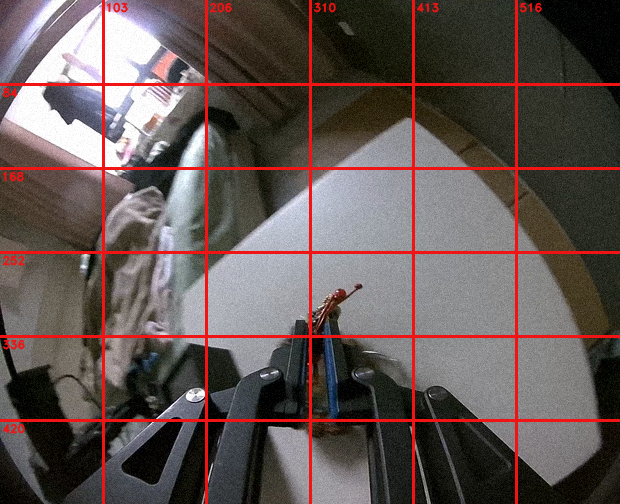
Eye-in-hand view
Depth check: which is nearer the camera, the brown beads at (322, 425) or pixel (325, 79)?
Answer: the brown beads at (322, 425)
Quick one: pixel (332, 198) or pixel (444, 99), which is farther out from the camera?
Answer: pixel (444, 99)
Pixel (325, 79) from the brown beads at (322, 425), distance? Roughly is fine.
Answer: 1.67 m
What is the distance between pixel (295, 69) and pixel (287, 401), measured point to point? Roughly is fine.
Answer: 1.59 m
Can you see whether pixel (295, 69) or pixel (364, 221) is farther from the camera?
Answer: pixel (295, 69)
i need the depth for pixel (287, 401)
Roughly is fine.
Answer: 0.07 m
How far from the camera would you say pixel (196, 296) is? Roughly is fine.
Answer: 0.35 m
